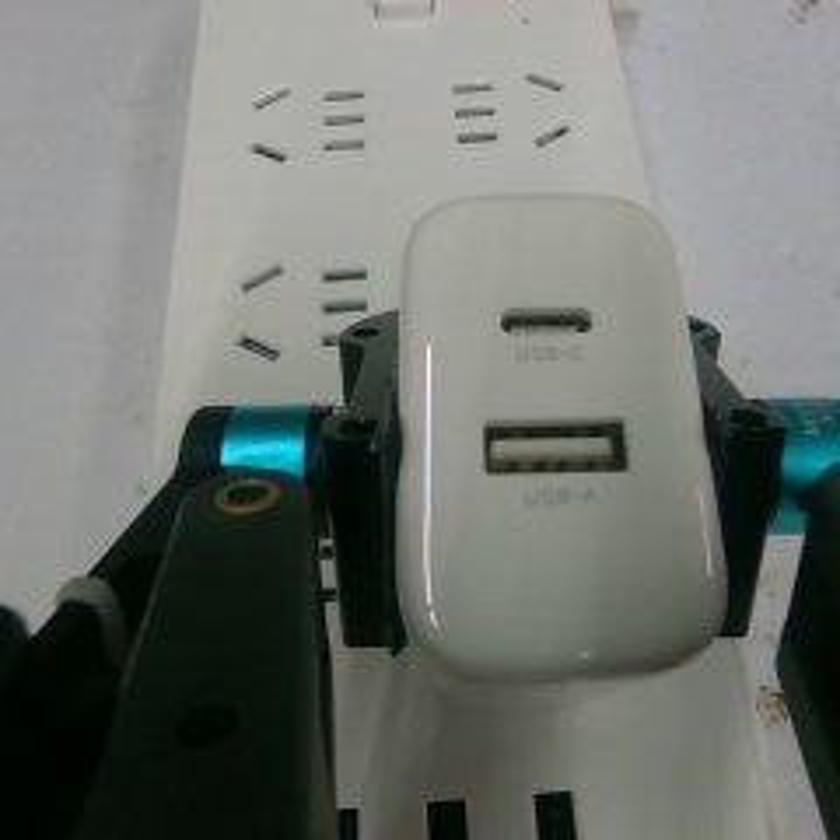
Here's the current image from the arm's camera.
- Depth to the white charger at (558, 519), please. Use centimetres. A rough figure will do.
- ~8cm
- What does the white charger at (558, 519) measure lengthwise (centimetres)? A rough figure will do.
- ~6cm
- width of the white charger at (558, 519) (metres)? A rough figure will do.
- ~0.03m
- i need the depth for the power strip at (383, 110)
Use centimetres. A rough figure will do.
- ~15cm
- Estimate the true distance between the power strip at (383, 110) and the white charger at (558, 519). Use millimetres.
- ~101mm
